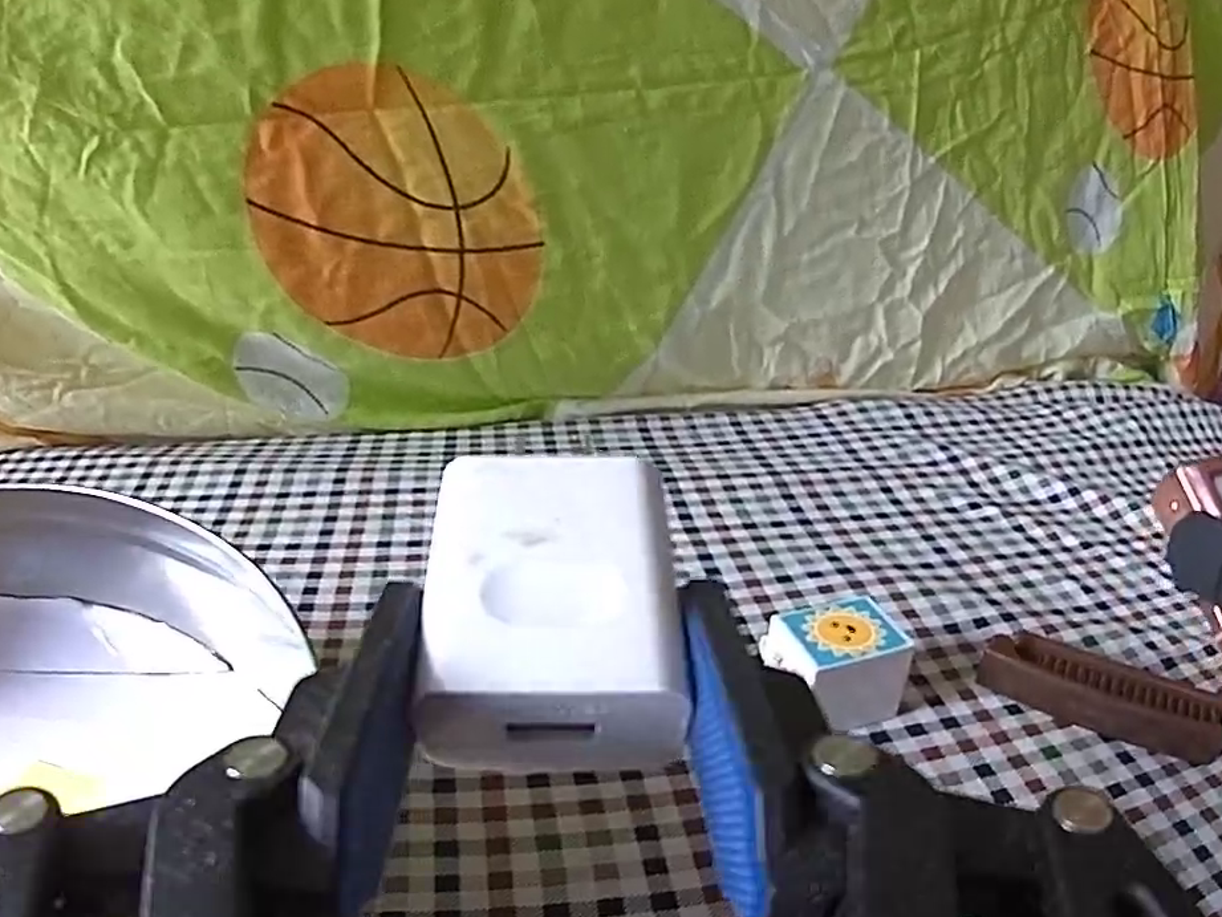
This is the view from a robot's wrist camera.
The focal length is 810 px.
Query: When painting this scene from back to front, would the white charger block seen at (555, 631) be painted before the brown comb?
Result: no
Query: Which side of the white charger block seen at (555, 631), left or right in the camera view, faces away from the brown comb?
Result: left
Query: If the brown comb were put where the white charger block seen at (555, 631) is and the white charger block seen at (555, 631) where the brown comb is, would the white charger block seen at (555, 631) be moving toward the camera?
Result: no
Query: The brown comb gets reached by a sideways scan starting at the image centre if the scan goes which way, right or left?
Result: right
